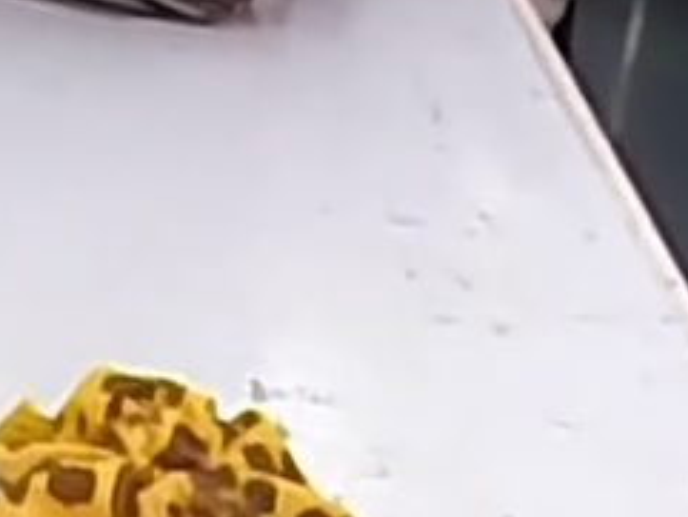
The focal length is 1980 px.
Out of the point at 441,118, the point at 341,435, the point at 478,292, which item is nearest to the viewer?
the point at 341,435

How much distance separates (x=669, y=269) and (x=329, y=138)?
181 millimetres

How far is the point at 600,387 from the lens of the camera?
2.335 feet

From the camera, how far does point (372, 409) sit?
26.31 inches

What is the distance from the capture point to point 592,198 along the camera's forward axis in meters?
0.884

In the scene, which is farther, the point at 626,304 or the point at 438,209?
the point at 438,209

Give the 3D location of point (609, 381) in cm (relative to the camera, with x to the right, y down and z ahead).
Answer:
(9.3, 4.3, 71.9)

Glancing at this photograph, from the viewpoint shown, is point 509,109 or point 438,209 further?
point 509,109

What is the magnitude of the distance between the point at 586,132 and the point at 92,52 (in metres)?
0.257

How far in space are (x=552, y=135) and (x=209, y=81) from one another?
0.171m

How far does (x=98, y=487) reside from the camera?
1.740 ft

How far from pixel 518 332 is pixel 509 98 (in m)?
0.286

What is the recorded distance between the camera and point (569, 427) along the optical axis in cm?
68.1

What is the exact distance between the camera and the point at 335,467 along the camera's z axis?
2.100 ft

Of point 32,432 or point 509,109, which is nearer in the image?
point 32,432

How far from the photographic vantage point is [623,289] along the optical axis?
0.795 metres

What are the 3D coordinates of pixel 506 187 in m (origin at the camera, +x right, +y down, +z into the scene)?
(0.072, -0.032, 0.896)

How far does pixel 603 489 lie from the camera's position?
25.26 inches

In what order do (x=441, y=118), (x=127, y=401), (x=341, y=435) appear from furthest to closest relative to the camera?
(x=441, y=118), (x=341, y=435), (x=127, y=401)

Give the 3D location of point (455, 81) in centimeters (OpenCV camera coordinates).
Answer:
(5.6, -9.0, 101.4)

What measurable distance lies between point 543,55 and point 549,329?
1.207ft

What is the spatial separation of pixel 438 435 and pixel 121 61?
424 millimetres

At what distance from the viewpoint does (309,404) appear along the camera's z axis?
668mm
